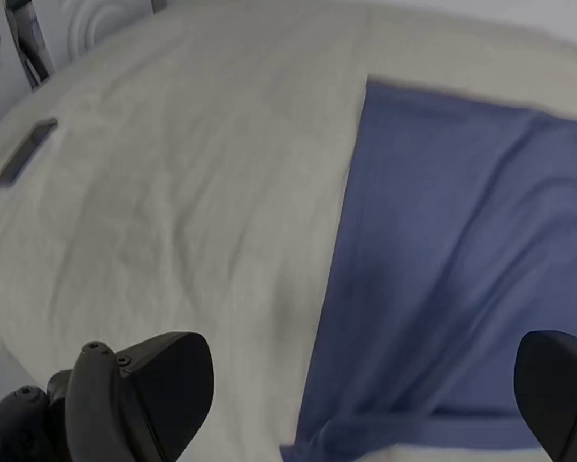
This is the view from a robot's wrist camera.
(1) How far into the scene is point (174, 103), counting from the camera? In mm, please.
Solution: 437 millimeters
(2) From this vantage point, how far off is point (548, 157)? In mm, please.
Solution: 292 millimeters
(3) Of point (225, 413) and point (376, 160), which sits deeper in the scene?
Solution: Point (376, 160)
